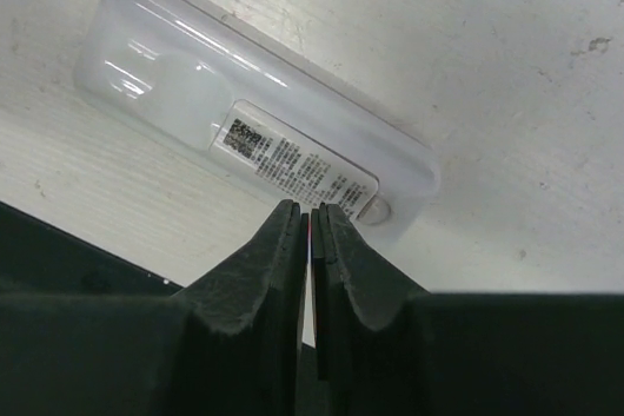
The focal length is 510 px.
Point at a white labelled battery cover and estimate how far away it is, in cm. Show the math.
Position in the image: (173, 72)
Opposite edges: (92, 23), (416, 217)
Apparent span = √((416 - 92)² + (217 - 23)²) = 378 px
Actual span ≈ 12.9 cm
Distance = focal length · actual span / apparent span = 510 · 12.9 / 378 = 17.4 cm
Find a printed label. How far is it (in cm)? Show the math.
Position in the image: (260, 149)
Opposite edges: (222, 126), (363, 208)
Apparent span = √((363 - 222)² + (208 - 126)²) = 163 px
Actual span ≈ 5.6 cm
Distance = focal length · actual span / apparent span = 510 · 5.6 / 163 = 17.5 cm
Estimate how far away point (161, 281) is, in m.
0.235
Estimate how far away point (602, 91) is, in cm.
17.8
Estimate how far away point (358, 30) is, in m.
0.177
